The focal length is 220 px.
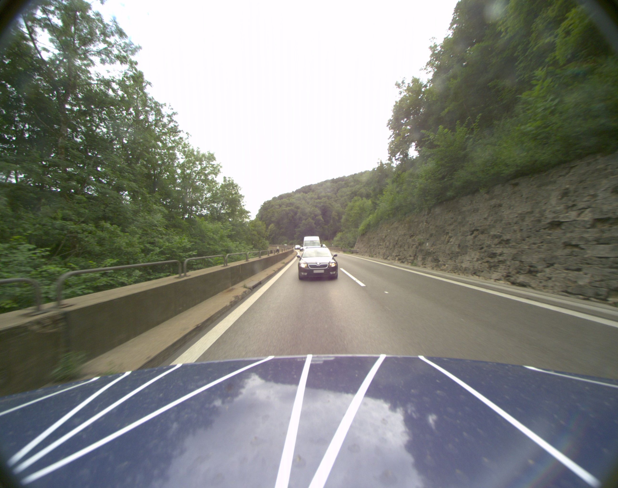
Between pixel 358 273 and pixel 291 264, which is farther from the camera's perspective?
pixel 291 264

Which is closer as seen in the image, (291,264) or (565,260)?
(565,260)

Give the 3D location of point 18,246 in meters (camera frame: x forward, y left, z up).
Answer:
(6.69, 9.00, 0.01)

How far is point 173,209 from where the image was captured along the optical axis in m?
26.0

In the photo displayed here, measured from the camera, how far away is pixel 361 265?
1584 centimetres

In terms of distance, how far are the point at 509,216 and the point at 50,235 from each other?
18.2 meters

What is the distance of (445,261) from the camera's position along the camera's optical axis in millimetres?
10933

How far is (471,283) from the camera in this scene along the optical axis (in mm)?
8315

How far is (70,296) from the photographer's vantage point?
610 centimetres

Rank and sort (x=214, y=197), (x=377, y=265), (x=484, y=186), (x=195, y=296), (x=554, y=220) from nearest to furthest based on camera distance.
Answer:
(x=195, y=296), (x=554, y=220), (x=484, y=186), (x=377, y=265), (x=214, y=197)

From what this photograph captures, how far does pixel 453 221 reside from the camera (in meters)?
11.5

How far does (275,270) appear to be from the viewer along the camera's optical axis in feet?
44.0

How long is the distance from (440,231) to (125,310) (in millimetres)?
13660

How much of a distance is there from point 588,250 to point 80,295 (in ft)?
45.5

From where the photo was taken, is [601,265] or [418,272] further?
[418,272]

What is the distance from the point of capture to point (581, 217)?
5868 millimetres

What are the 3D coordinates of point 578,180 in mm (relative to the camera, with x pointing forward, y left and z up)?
(6270, -7752, 1909)

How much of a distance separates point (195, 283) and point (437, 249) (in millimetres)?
11906

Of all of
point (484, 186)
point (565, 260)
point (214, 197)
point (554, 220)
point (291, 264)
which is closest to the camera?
point (565, 260)

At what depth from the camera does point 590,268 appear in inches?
210

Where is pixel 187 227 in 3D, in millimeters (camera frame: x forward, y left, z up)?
(25369, 14358, 2251)

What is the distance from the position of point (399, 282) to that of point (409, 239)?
8.06 meters

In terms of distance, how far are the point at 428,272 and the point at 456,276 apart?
1880mm
